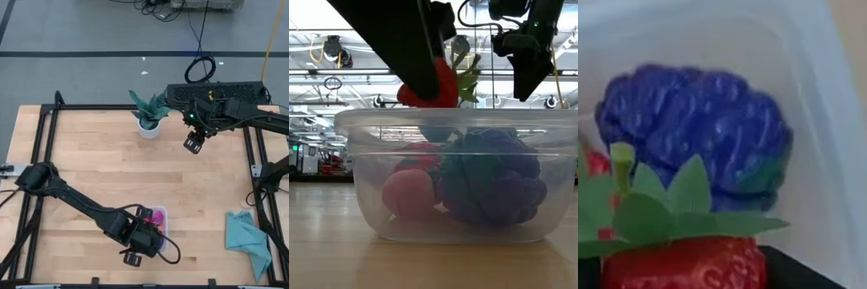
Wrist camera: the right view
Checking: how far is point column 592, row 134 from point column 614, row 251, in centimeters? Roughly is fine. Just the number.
9

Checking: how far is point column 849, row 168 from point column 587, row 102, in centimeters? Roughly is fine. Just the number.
10

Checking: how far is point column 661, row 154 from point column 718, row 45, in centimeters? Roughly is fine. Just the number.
6

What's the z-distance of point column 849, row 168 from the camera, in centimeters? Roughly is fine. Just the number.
13

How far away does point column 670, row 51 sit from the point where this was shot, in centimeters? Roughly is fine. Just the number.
18

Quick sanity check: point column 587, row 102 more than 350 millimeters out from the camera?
No.

